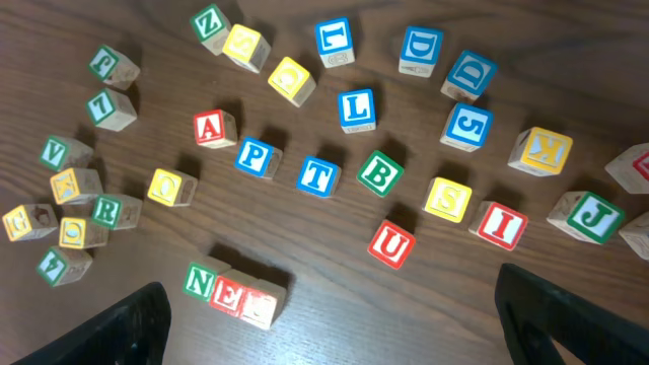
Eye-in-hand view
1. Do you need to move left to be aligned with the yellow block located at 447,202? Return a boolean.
False
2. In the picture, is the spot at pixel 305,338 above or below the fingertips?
In the picture, the spot at pixel 305,338 is below the fingertips.
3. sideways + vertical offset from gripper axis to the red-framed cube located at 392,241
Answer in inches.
It's 2.3 in right and 3.5 in down in the gripper's frame.
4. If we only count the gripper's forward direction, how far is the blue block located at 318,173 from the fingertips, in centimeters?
The blue block located at 318,173: 19.2 cm.
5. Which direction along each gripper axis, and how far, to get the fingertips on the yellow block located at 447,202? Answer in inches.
The fingertips will meet the yellow block located at 447,202 after a gripper-frame move of 4.0 in right, 2.2 in down and 6.5 in forward.
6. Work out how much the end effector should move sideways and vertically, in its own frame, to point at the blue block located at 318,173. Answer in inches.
To line the gripper up with the blue block located at 318,173 in its own frame, it should move 0.1 in left and 1.7 in down.
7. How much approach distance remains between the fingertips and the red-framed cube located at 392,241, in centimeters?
Approximately 15.6 cm.
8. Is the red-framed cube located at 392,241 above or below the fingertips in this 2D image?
In the 2D image, the red-framed cube located at 392,241 is above the fingertips.
